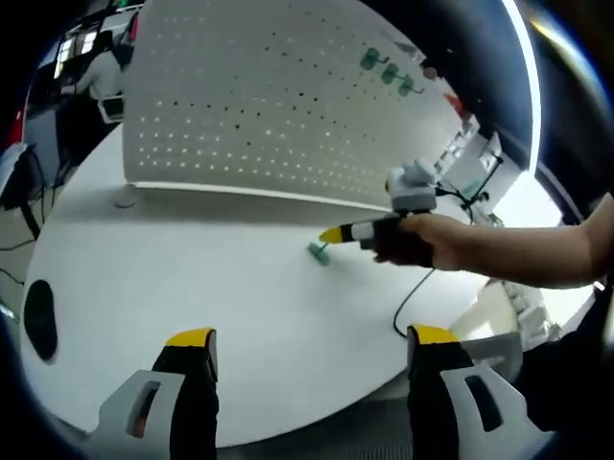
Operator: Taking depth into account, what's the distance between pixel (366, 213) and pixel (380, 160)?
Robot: 0.151 m
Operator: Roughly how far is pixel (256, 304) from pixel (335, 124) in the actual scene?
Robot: 0.312 m
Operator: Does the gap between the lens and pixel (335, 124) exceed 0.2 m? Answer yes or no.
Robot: yes
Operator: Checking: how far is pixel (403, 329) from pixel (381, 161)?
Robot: 0.353 m
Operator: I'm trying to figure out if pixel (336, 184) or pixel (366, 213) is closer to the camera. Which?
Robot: pixel (336, 184)
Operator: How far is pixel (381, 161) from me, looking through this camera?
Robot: 0.425 m
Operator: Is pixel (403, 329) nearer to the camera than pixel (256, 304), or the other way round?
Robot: pixel (256, 304)
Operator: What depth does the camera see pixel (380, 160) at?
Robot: 0.422 m
